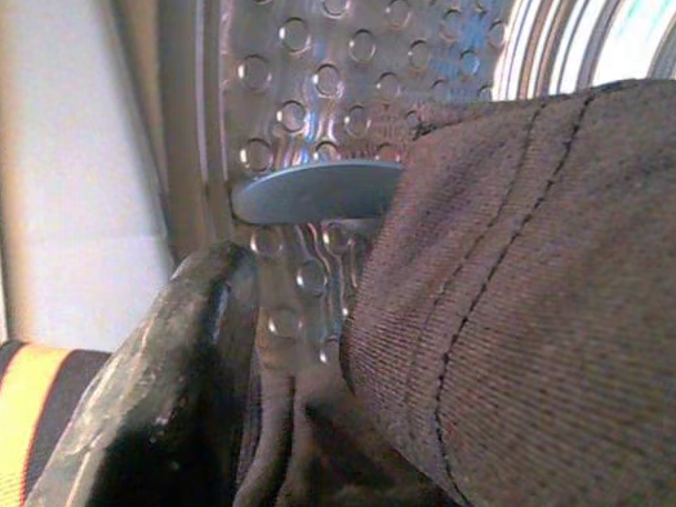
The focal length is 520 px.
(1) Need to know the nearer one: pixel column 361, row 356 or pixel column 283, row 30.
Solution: pixel column 361, row 356
